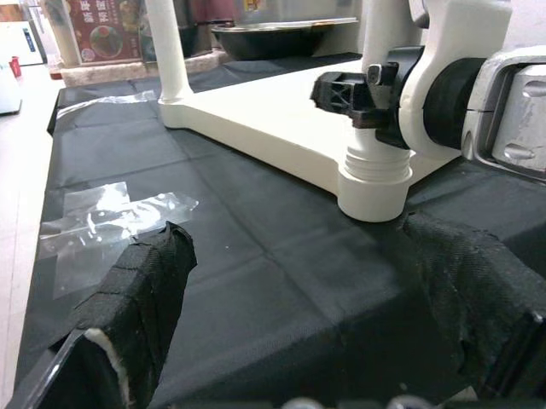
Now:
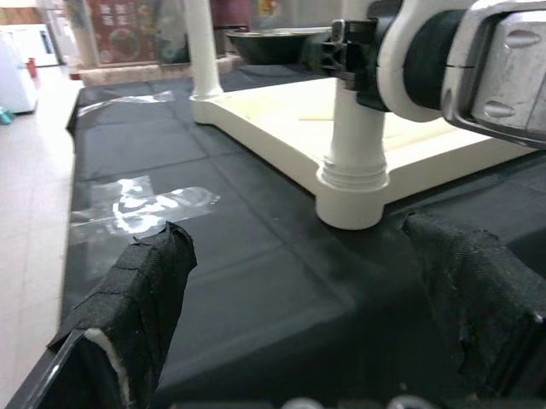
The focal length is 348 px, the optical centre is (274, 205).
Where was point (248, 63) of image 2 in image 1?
[234, 59]
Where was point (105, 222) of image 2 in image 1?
[77, 233]
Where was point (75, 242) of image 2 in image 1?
[44, 256]
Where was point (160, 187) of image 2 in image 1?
[137, 193]
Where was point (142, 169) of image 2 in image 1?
[119, 175]
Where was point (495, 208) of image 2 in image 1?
[484, 207]
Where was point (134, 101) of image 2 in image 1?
[114, 102]
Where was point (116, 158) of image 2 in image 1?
[93, 162]
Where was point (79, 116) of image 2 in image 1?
[58, 118]
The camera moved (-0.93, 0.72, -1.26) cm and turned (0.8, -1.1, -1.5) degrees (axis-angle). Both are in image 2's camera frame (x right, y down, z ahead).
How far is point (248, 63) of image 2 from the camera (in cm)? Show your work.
In image 1: (234, 59)
Lens distortion: small
Corrected for the turn = (234, 59) rotated by (-0.8, 1.1, 1.5) degrees = (245, 64)
Disparity in x = 245 - 248 = -3 px, too small to triangulate
Estimated depth ≈ 102.6 cm
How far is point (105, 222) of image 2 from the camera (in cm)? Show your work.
In image 1: (77, 233)
Lens distortion: small
Corrected for the turn = (77, 233) rotated by (-0.8, 1.1, 1.5) degrees = (85, 233)
Disparity in x = 85 - 105 = -20 px
Pixels from centre = 85 - 274 = -189 px
Depth = (focal length * move right - pixels from centre * move ahead) / disparity = (348 * (-0.93) - (-189) * (-1.26)) / (-20) = (-323.64 - 238.14) / (-20) = -561.78 / (-20) = 28.1 cm
